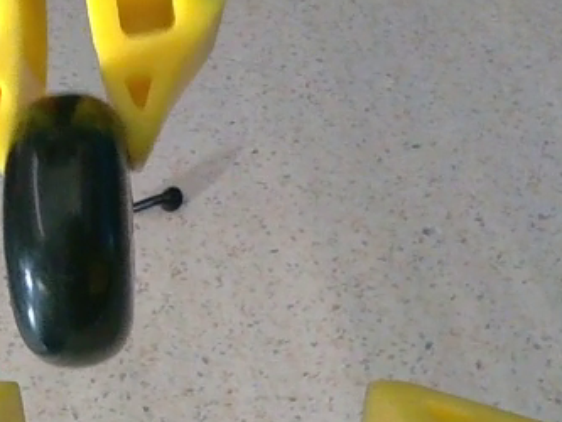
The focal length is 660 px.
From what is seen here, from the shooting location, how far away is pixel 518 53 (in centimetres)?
50.6

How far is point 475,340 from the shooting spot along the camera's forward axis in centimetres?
37.9

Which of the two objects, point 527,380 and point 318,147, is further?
point 318,147

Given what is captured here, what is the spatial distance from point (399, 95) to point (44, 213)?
1.307 ft

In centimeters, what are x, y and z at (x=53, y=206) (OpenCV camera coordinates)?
(-3.5, -0.1, 9.9)

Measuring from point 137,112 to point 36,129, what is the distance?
0.066ft

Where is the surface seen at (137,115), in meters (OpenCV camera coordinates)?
(-0.026, -0.017, 0.117)

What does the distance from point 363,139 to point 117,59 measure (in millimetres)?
344

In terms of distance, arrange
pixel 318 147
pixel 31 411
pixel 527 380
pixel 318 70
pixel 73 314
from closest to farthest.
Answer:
pixel 73 314 < pixel 31 411 < pixel 527 380 < pixel 318 147 < pixel 318 70

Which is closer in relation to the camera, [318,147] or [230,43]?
[318,147]

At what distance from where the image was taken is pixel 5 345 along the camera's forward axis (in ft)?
1.119

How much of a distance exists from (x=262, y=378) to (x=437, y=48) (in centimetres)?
28.4

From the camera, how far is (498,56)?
1.646ft

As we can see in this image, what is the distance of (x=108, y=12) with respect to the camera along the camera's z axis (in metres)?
0.110

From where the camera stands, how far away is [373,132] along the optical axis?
0.450 meters

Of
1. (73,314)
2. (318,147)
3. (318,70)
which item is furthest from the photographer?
(318,70)

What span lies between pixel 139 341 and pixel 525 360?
20.5cm

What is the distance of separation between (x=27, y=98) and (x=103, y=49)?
0.055 ft

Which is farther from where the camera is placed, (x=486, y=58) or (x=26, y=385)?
(x=486, y=58)

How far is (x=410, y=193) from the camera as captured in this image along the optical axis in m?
0.426

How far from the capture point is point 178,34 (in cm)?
11.4

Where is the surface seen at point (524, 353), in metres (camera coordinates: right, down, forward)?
(0.127, 0.075, 0.377)

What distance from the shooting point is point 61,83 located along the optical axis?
44.3cm
